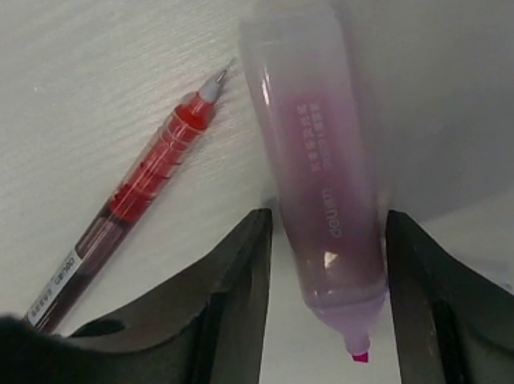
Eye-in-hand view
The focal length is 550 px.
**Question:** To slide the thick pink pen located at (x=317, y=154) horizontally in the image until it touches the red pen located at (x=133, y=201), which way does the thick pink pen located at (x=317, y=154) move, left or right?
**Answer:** Left

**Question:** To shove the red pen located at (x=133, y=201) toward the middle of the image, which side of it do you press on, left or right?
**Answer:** Left

